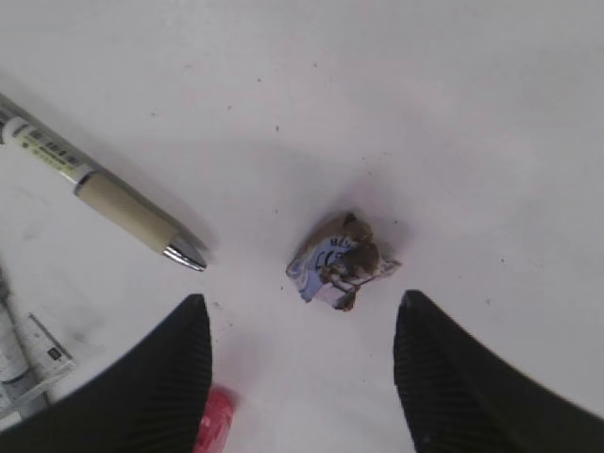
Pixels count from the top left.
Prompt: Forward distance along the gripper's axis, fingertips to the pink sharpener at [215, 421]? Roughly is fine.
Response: The forward distance from the fingertips along the gripper's pointing direction to the pink sharpener at [215, 421] is 4 cm.

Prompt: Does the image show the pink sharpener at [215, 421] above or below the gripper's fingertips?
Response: The pink sharpener at [215, 421] appears below the gripper's fingertips in the image.

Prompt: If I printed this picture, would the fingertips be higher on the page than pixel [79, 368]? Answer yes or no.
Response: Yes.

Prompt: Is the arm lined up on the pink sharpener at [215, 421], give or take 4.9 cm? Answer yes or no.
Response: No

